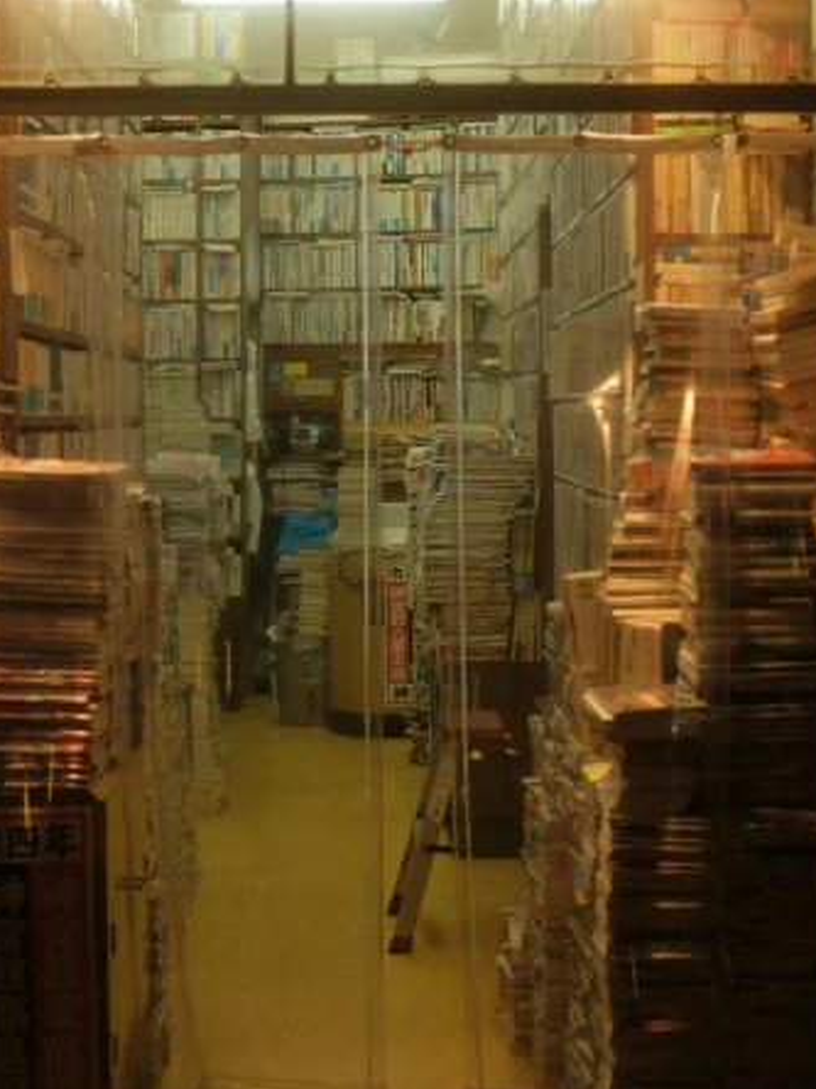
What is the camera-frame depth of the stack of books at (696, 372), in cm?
339.3
